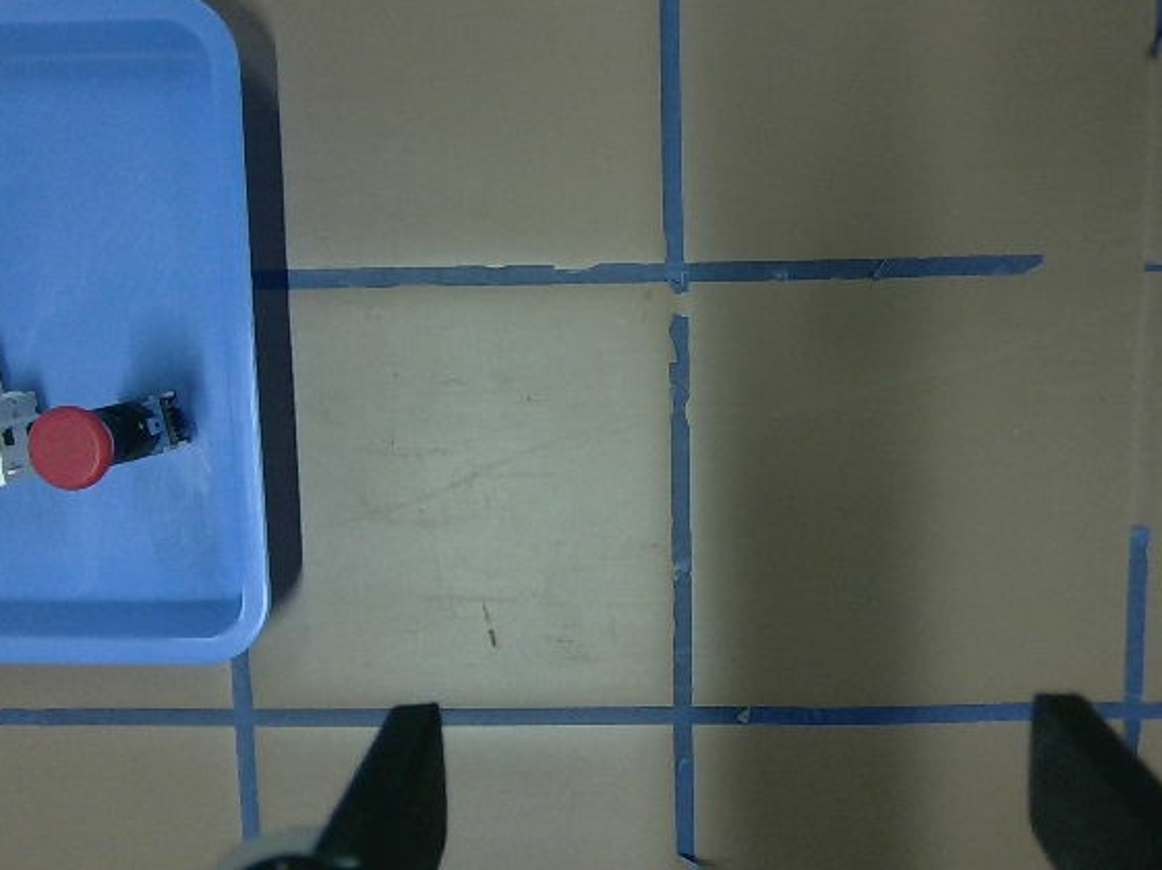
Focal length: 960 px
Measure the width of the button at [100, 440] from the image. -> 4.0 cm
